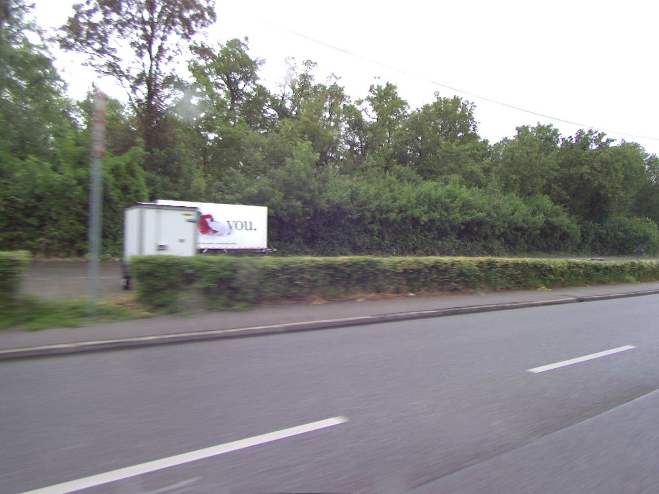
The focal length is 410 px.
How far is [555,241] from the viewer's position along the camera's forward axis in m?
54.8

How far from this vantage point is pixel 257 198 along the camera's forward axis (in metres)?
26.5

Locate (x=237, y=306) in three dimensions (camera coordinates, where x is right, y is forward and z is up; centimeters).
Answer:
(-177, 766, -110)

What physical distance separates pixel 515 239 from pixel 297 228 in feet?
93.8

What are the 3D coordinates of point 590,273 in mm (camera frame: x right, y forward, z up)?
(10399, 16764, -1026)

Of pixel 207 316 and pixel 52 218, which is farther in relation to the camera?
pixel 52 218

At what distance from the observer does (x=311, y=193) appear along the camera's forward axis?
1101 inches

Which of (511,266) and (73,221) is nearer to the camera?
(511,266)

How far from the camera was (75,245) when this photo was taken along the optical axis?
17.3 metres

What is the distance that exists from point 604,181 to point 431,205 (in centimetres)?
3524

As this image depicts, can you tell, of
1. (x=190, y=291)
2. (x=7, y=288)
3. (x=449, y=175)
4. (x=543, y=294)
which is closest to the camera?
(x=7, y=288)

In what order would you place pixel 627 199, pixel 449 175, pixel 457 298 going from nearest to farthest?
pixel 457 298 → pixel 449 175 → pixel 627 199

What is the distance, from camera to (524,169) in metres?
51.7

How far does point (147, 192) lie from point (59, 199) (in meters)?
4.57

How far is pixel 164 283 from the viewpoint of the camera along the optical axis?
7306 millimetres

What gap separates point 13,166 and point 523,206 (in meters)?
43.5

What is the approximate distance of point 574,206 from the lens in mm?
59709

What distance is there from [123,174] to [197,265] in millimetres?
13340

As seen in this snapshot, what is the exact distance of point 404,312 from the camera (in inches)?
335

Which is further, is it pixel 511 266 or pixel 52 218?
pixel 52 218

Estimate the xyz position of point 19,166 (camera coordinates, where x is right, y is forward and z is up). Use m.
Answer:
(-11.76, 14.83, 2.93)

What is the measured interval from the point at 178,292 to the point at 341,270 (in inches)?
155

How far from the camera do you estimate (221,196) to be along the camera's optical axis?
2603 cm
